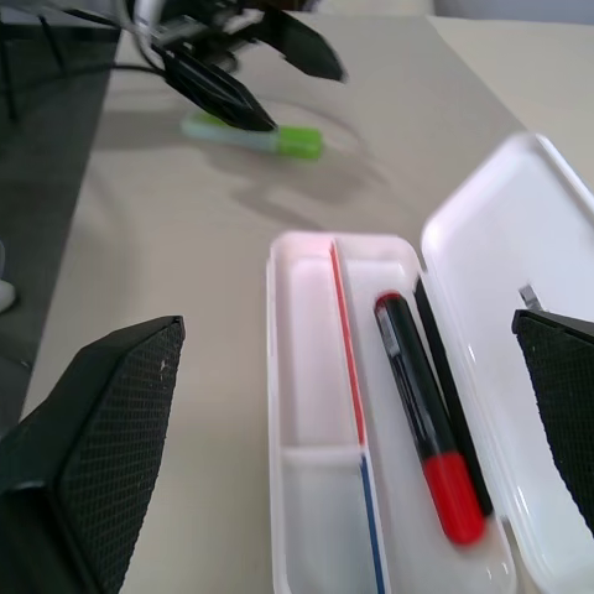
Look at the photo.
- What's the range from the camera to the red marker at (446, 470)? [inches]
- Approx. 8.1 inches
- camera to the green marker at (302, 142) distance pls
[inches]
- Approx. 14.8 inches
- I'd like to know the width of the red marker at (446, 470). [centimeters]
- Approx. 1.7 centimeters
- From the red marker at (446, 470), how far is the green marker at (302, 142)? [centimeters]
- Approx. 26.4 centimeters
